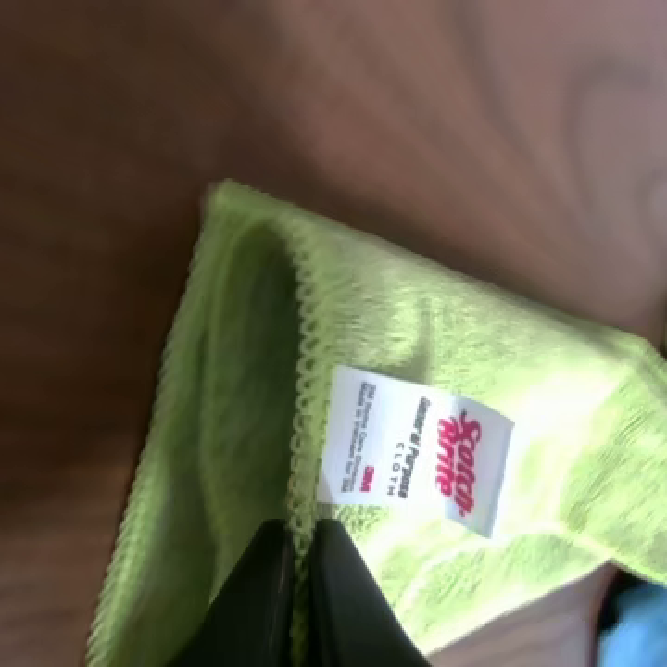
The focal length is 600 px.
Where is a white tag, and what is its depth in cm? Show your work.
Pixel: (417, 441)
Endpoints: (402, 505), (427, 387)
Size in the image = √((427 - 402)² + (505 - 387)²) = 121 px
True size ≈ 2.8 cm
Distance from the camera = focal length × true size / size in the image = 600 × 2.8 / 121 = 13.9 cm
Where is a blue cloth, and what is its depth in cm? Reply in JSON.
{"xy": [666, 632], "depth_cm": 39.9}
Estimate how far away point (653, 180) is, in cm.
29.8
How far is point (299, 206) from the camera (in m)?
0.124
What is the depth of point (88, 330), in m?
0.095
